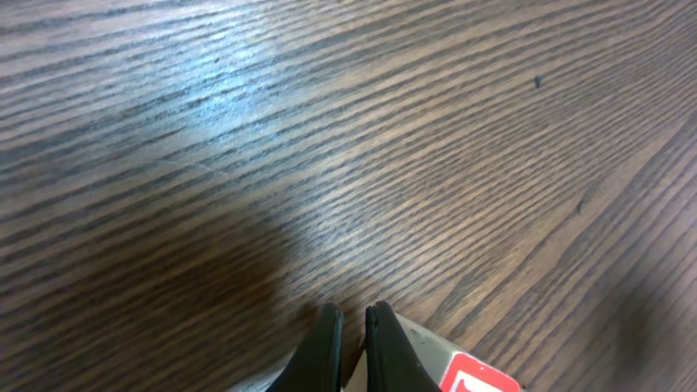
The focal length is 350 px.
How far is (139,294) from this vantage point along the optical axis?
0.088 meters

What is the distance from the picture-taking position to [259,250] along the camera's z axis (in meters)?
0.099

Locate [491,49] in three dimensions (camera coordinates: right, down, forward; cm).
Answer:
(5.1, -5.4, 12.8)

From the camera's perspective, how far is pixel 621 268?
159 mm

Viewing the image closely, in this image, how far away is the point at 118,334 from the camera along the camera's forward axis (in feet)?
0.284

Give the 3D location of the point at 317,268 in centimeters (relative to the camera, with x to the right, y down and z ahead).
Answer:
(-1.0, 2.1, 10.6)

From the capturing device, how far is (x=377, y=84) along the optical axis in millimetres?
111

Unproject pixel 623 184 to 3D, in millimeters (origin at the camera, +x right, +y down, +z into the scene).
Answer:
(123, -6, 158)

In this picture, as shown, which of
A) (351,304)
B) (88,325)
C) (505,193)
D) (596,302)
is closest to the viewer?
(88,325)

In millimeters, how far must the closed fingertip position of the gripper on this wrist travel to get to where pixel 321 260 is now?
20

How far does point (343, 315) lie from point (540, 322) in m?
0.086

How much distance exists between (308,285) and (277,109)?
2.04 inches

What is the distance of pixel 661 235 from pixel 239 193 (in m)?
0.197

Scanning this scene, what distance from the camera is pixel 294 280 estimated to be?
103 mm

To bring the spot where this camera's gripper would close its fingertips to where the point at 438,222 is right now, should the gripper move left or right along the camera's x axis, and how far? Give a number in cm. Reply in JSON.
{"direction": "right", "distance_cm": 3.1}

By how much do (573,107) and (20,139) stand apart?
0.180 m

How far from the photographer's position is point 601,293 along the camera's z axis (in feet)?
0.506

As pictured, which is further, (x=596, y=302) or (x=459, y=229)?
(x=596, y=302)

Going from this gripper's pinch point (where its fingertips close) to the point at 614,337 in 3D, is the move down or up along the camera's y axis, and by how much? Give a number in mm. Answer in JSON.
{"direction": "down", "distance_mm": 30}

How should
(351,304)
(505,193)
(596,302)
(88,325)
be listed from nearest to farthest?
(88,325), (351,304), (505,193), (596,302)

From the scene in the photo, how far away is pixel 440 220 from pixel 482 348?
0.052 meters

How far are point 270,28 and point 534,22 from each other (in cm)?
10.2

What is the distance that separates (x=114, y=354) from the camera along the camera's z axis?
86mm

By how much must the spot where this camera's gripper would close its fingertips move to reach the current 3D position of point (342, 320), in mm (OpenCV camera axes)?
(-1, 4, 13)

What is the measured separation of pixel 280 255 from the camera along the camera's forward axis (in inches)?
3.98

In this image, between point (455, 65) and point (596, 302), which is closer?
point (455, 65)

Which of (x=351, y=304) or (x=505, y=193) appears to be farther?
(x=505, y=193)
